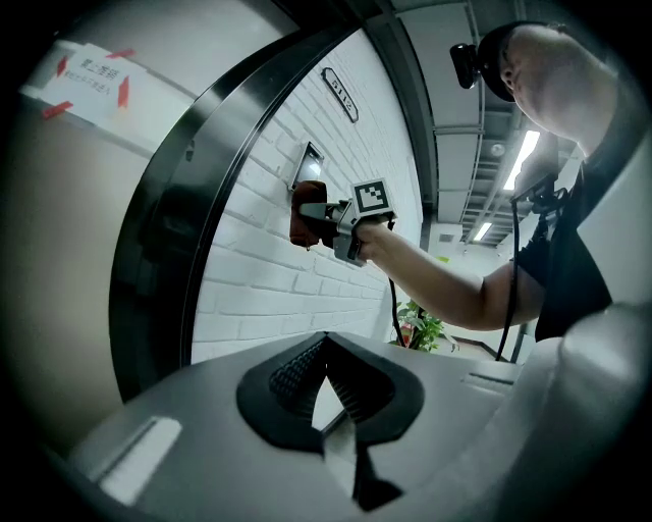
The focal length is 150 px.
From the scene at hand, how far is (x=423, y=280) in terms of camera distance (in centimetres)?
24.1

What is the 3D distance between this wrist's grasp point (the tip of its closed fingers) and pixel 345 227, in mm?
193

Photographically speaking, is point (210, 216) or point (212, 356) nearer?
point (210, 216)

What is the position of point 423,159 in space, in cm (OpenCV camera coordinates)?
(170.0, -176.5, 217.1)

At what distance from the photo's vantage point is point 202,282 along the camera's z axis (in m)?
0.231

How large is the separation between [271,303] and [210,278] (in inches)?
6.31

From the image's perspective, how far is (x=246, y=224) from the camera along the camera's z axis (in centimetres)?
28.6

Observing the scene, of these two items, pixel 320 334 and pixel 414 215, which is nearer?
pixel 320 334

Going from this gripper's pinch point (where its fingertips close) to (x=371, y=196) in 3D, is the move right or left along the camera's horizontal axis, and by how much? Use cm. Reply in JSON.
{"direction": "right", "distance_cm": 6.8}

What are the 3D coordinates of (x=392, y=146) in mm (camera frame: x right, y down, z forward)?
(542, -934, 1043)

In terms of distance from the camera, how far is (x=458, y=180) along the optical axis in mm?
1960

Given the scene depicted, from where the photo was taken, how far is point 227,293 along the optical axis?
272 millimetres

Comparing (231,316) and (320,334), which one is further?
(231,316)

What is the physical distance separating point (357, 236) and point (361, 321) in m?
0.754

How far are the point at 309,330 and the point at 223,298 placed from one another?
1.053 feet

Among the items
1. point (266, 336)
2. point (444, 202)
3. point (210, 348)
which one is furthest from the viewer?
point (444, 202)

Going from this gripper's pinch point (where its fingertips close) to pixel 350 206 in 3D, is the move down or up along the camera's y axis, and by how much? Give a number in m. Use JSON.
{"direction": "up", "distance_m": 0.147}

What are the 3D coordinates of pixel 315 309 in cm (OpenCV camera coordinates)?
(-3.9, 17.1, 50.8)

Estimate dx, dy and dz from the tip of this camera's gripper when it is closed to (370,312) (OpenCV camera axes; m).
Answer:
(0.287, 0.307, 0.882)

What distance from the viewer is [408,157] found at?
154.2 cm

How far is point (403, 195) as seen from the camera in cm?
147.2

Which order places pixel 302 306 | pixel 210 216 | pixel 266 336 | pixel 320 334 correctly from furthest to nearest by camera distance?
pixel 302 306
pixel 266 336
pixel 210 216
pixel 320 334

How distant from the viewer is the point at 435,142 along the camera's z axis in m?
1.558

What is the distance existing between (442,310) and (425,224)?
13.637 ft

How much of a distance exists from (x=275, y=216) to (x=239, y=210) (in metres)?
0.086

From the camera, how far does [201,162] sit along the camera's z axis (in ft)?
0.557

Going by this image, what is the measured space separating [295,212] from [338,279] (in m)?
0.352
